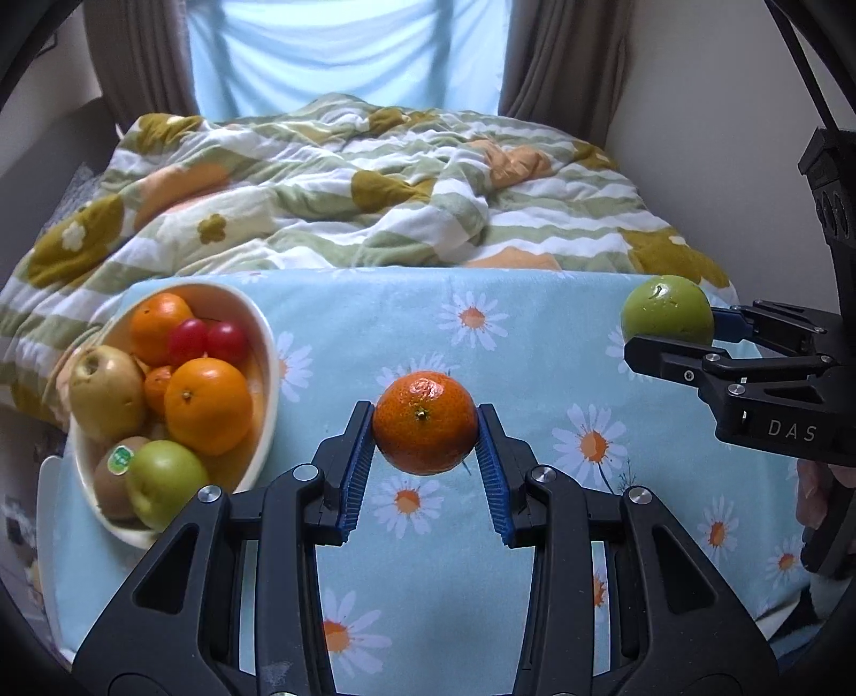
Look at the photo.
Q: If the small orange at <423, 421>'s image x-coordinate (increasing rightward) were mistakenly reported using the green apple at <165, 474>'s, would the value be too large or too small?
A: too small
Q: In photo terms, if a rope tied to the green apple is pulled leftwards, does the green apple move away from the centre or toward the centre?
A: away from the centre
